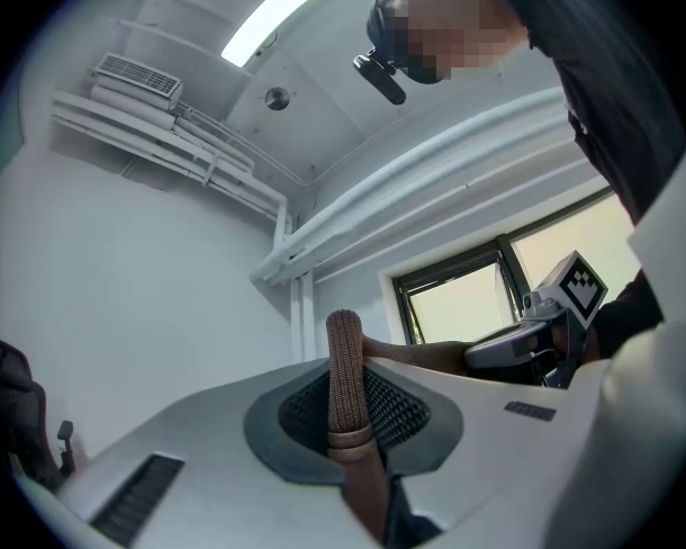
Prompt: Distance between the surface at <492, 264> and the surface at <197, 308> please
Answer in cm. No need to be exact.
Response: 238

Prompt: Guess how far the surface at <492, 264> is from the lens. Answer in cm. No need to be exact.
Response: 107

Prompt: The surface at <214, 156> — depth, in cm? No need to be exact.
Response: 109

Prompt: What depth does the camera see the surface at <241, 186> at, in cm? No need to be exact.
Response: 150

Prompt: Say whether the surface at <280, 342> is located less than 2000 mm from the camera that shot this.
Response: yes

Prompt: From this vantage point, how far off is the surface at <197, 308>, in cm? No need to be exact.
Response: 114

